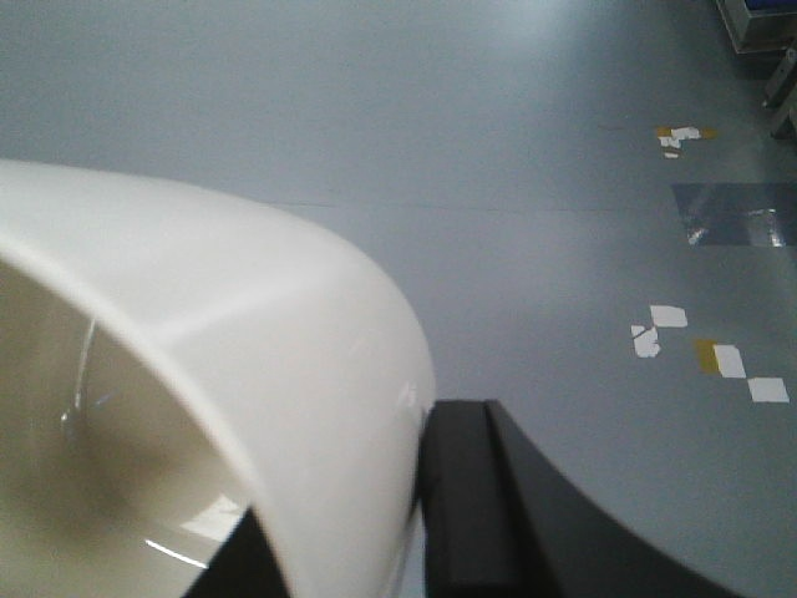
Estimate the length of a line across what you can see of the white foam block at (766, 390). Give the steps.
Actual size: about 6.8 cm
Endpoints: (750, 390), (786, 390)
Size in the image = 786 - 750 = 36 px
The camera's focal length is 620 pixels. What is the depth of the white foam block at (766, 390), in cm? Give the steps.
Depth = focal length * actual size / size in the image = 620 * 6.8 / 36 = 117.1 cm
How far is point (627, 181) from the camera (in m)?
1.453
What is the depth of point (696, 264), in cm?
132.9
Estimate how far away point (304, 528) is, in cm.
7.4
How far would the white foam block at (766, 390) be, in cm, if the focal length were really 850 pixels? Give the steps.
Depth = focal length * actual size / size in the image = 850 * 6.8 / 36 = 160.6 cm
